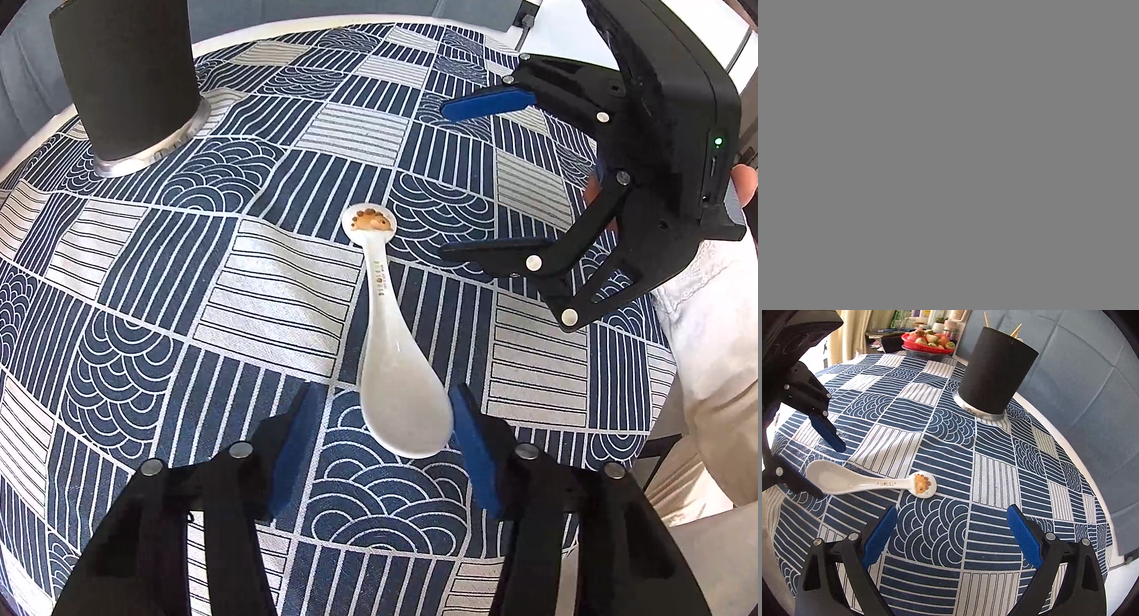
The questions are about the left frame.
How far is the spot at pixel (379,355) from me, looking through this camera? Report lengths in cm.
13.5 centimetres.
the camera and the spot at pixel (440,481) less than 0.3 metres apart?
Yes.
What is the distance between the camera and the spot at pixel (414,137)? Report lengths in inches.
8.8 inches.
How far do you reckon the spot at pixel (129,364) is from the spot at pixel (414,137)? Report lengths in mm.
248 millimetres.
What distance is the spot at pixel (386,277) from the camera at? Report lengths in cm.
15.8 centimetres.
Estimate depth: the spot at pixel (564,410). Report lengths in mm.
151 millimetres.
